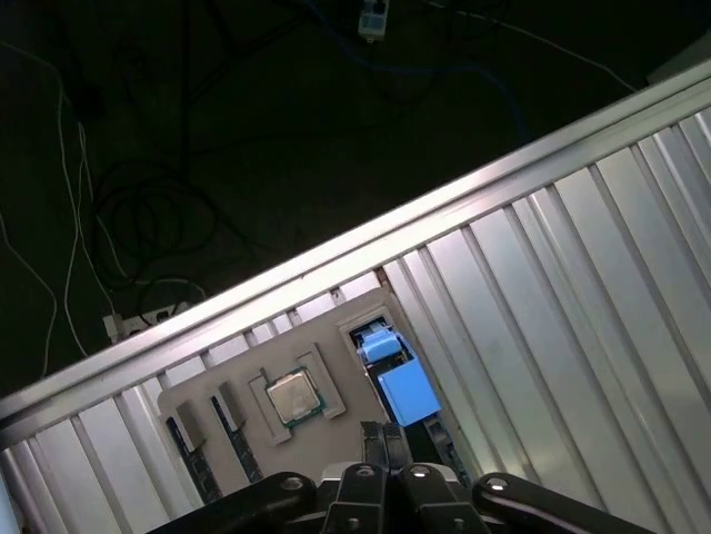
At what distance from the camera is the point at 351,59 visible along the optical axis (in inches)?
47.38

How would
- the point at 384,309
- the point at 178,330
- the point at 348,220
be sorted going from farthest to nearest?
the point at 348,220 > the point at 178,330 > the point at 384,309

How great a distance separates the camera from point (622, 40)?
121.7 cm

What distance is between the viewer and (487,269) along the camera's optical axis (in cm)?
36.5

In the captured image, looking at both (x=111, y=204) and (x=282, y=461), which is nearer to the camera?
(x=282, y=461)

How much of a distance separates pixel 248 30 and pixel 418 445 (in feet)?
4.206

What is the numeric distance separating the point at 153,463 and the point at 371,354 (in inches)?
10.37

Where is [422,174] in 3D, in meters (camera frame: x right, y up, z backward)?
(0.183, 0.269, -1.200)

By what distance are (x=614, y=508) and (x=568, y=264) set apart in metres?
0.204

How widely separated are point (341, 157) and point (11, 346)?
105.6cm

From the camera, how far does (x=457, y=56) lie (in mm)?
1208

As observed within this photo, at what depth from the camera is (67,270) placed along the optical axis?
1209mm

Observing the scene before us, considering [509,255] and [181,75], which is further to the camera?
[181,75]

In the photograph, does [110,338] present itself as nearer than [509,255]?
No

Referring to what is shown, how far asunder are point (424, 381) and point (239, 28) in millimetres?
1277

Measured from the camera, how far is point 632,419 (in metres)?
0.359

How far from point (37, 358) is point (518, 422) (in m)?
1.328

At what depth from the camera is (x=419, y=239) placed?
14.33 inches

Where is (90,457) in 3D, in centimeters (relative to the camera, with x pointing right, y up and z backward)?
(-21.9, -15.2, -35.8)

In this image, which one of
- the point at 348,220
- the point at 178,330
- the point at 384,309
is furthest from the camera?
the point at 348,220

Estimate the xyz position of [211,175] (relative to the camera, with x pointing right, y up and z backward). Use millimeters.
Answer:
(-394, 267, -1199)

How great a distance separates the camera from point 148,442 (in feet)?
1.174

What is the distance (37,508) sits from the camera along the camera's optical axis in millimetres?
355
